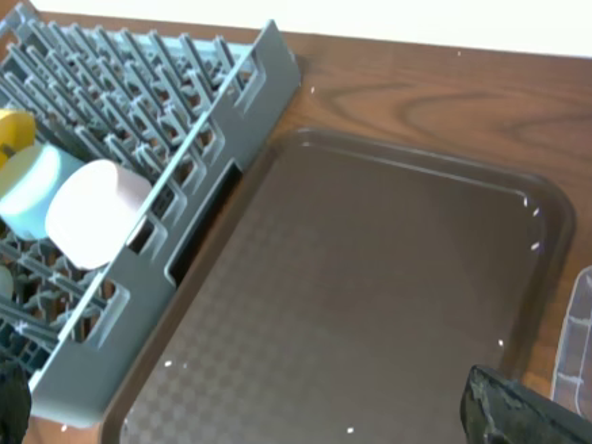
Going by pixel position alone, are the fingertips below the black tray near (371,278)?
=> Yes.
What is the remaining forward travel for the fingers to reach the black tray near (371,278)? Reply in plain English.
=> Along the tool axis, the black tray near (371,278) sits beyond the tool tip by 28.3 centimetres.
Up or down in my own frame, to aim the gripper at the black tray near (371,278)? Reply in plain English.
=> In the gripper's frame, the vertical direction toward the black tray near (371,278) is down.
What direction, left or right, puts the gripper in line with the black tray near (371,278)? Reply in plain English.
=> Relative to the gripper, the black tray near (371,278) is on the right.
